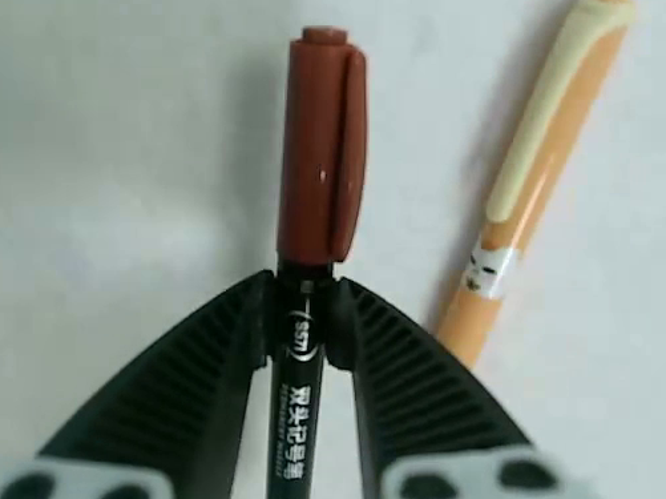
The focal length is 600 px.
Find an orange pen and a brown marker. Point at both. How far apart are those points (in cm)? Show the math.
Orange pen: pixel (544, 141), depth ≈ 14.5 cm
Brown marker: pixel (318, 152), depth ≈ 11.7 cm
Gap in the image plane ≈ 5.5 cm
Depth gap = 14.5 - 11.7 = 2.8 cm
Straight-line distance = sqrt(gap in the image plane^2 + depth gap^2) = sqrt(5.5^2 + 2.8^2) = 6.2 cm
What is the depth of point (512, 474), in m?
0.078
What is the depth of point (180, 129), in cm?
14.2
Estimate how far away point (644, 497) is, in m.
0.197
